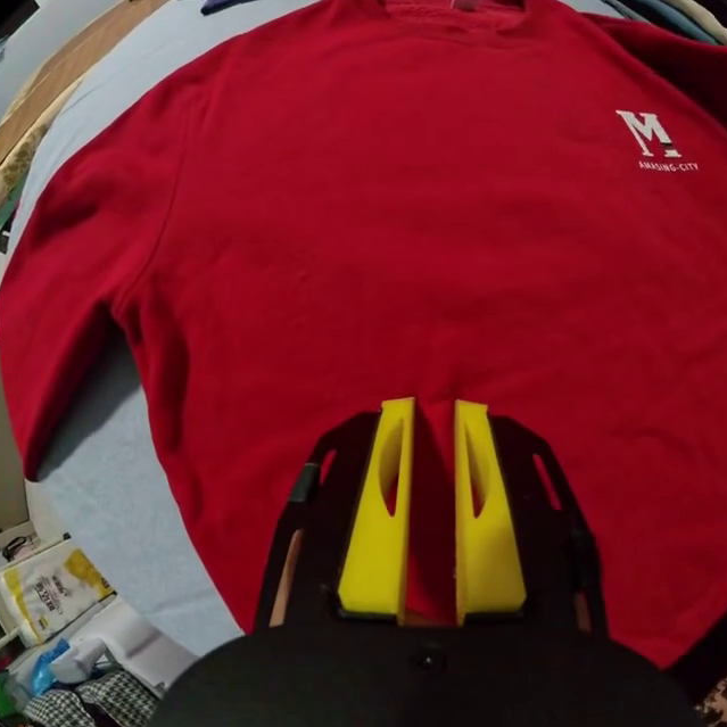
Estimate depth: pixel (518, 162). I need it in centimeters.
about 17.5 cm
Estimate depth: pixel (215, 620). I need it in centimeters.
about 16.5 cm
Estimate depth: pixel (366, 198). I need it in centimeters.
about 17.9 cm
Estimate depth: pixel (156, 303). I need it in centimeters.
about 17.8 cm
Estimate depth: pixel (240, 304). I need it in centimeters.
about 17.7 cm
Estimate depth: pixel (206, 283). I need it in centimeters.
about 18.0 cm
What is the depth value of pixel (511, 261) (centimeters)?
about 16.8 cm
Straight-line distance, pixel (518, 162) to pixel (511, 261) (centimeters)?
about 7.8 cm
